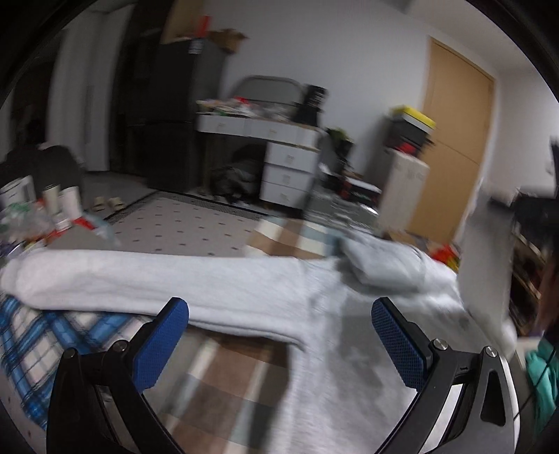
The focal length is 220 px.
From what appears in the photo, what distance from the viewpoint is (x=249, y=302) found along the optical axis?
297 mm

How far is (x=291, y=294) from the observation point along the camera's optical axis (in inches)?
13.93

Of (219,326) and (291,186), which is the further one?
(291,186)

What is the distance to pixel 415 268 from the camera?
1.261 ft

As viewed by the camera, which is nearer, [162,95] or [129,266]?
[129,266]

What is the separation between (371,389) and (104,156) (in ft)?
9.686

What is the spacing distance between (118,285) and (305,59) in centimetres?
214.0

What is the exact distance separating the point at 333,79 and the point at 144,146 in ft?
6.090

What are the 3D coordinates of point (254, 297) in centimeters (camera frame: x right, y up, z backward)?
(-3.5, -8.9, -31.4)

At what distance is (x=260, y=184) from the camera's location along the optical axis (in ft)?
5.619

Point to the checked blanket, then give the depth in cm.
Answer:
(224, 391), 20.1 cm

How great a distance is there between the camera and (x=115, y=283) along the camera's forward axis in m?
0.215

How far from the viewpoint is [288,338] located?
231mm

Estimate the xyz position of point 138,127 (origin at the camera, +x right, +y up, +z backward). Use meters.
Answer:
(-1.372, 1.086, -1.589)

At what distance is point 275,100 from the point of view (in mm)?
1640

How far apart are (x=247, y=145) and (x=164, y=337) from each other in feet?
6.299

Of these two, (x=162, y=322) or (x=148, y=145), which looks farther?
(x=148, y=145)

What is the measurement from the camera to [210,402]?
18.3 cm
